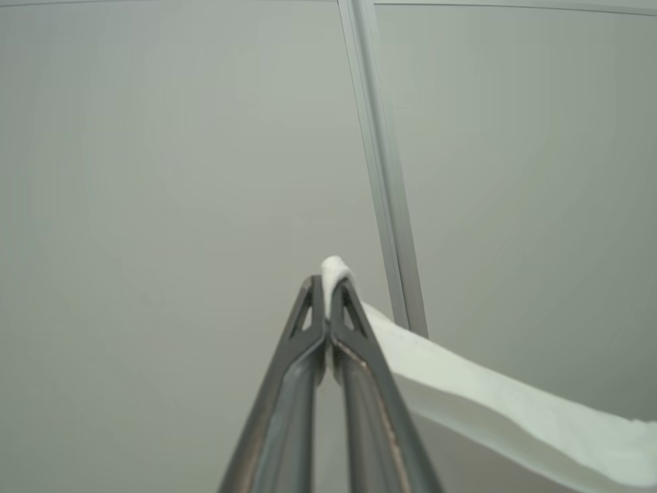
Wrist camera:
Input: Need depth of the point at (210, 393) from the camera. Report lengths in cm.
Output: About 54.2 cm.
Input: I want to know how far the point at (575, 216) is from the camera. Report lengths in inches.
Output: About 31.2 in.
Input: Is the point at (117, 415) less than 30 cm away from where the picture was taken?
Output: No.
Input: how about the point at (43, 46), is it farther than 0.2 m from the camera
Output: Yes.
